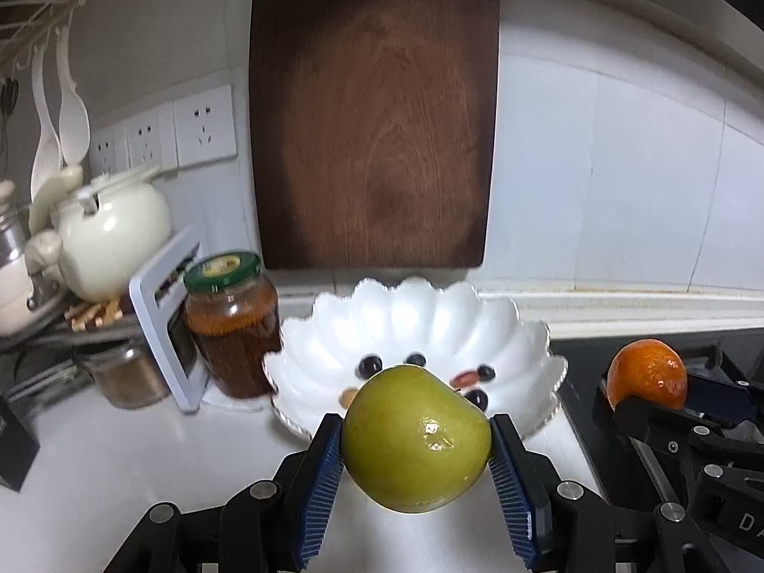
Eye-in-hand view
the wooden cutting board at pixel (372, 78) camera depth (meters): 0.303
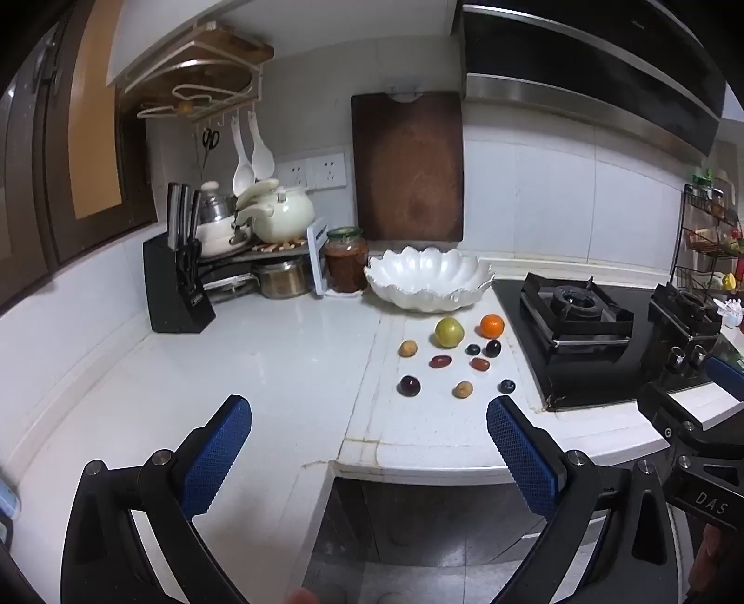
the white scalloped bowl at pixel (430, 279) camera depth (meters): 0.685
